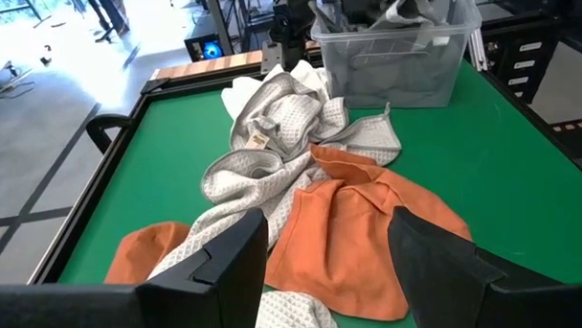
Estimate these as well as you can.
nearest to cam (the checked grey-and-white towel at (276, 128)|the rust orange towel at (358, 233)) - the rust orange towel
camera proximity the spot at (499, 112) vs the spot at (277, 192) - the spot at (277, 192)
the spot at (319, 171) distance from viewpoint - 429 mm
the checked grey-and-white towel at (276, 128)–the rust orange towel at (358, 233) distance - 212 mm
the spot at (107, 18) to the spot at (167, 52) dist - 1272 mm
